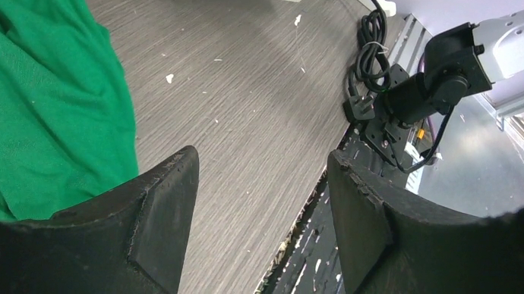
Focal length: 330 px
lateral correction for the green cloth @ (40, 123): left 6.1 in
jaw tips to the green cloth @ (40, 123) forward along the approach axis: 2.3 in
